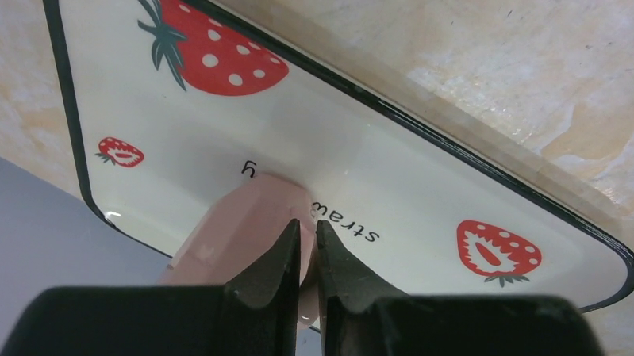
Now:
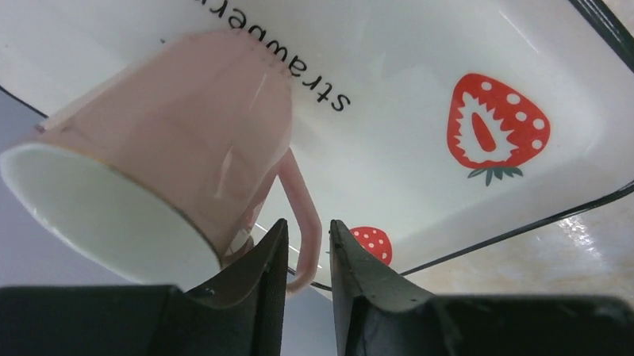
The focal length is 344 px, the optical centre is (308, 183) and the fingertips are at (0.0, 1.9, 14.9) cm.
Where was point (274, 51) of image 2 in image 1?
[316, 208]
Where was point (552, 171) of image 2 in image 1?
[553, 277]
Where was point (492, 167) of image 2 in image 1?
[502, 275]
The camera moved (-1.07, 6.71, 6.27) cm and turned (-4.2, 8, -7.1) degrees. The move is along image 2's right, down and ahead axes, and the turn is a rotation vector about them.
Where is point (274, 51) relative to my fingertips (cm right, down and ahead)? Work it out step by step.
Same point in image 1: (316, 208)
Lens distortion: small
Corrected for the turn = (316, 208) rotated by (4.2, -8, 7.1) degrees = (266, 181)
Disparity in y = 181 - 51 = 130 px
Pixels from centre = 181 - 183 = -2 px
Depth = (focal length * move down - pixels from centre * move ahead) / disparity = (344 * 6.71 - (-2) * 6.27) / 130 = (2308.24 - (-12.54)) / 130 = 2320.78 / 130 = 17.9 cm
Right of the camera = (x - centre x) * depth / focal length = (274 - 308) * 17.9 / 344 = -1.8 cm
Down from the camera = (y - centre y) * depth / focal length = (51 - 183) * 17.9 / 344 = -6.9 cm
Offset = (right, down, depth) - fingertips = (-1.8, -6.9, 17.9) - (0.0, 1.9, 14.9) = (-1.8, -8.8, 3.0) cm
Between the fingers? no
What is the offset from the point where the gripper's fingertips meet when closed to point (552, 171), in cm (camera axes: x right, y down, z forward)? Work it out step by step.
Same point in image 1: (553, 277)
Lens distortion: small
Corrected for the turn = (553, 277) rotated by (4.2, -8, 7.1) degrees = (473, 268)
Disparity in y = 268 - 171 = 97 px
Pixels from centre = 268 - 183 = 85 px
Depth = (focal length * move down - pixels from centre * move ahead) / disparity = (344 * 6.71 - 85 * 6.27) / 97 = (2308.24 - 532.95) / 97 = 1775.29 / 97 = 18.3 cm
Right of the camera ≈ 13.1 cm
Down from the camera ≈ -0.7 cm
Offset = (right, down, depth) - fingertips = (13.1, -0.7, 18.3) - (0.0, 1.9, 14.9) = (13.1, -2.6, 3.4) cm
Between the fingers? no
